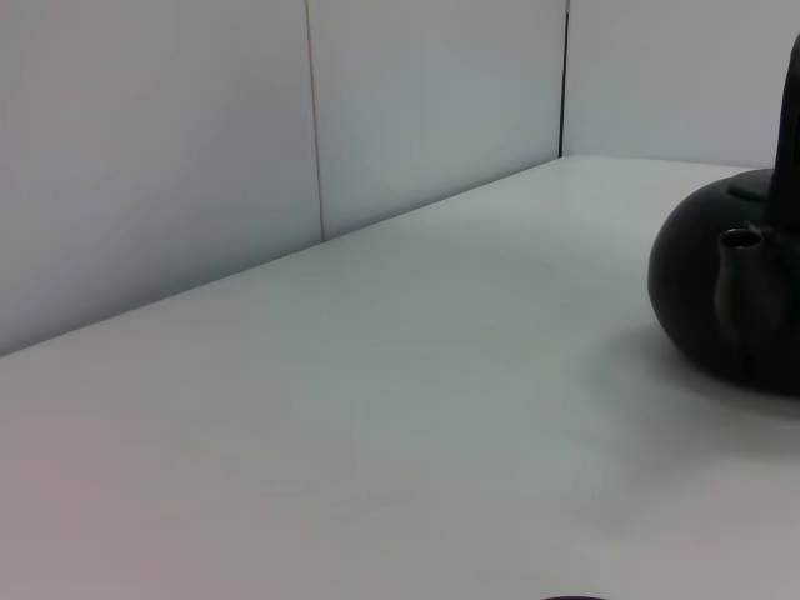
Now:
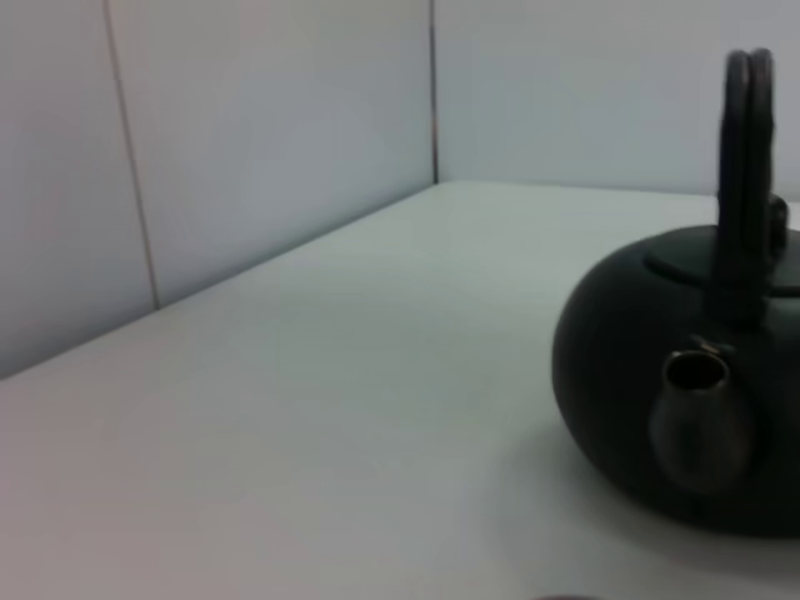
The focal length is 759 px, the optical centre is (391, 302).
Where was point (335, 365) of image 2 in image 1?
[470, 283]
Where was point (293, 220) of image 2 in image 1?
[434, 179]
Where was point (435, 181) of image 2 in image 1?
[560, 155]
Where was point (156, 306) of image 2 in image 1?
[323, 239]
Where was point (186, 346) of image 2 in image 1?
[352, 265]
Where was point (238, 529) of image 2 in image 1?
[402, 371]
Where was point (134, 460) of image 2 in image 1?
[323, 330]
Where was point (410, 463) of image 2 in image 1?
[530, 344]
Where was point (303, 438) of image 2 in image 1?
[446, 325]
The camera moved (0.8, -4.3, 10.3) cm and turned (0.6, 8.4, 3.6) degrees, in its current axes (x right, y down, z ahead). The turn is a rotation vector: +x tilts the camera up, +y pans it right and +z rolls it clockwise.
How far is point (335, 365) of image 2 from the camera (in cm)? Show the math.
In image 1: (470, 283)
Lens distortion: small
With the camera's turn undone = (470, 283) rotated by (-0.6, -8.4, -3.6) degrees = (357, 290)
Shift in y = 290 − 365 = -75 px
Pixels from centre = 290 − 302 = -12 px
Depth = (focal length × move down − pixels from centre × move ahead) / shift = (759 × (-4.3) − (-12) × 10.3) / (-75) = (-3263.7 − (-123.6)) / (-75) = -3140.1 / (-75) = 41.9 cm
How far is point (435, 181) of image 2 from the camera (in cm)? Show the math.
In image 1: (560, 155)
Lens distortion: small
With the camera's turn undone = (560, 155) rotated by (-0.6, -8.4, -3.6) degrees = (437, 160)
Shift in y = 160 − 181 = -21 px
Pixels from centre = 160 − 302 = -142 px
Depth = (focal length × move down − pixels from centre × move ahead) / shift = (759 × (-4.3) − (-142) × 10.3) / (-21) = (-3263.7 − (-1462.6)) / (-21) = -1801.1 / (-21) = 85.8 cm
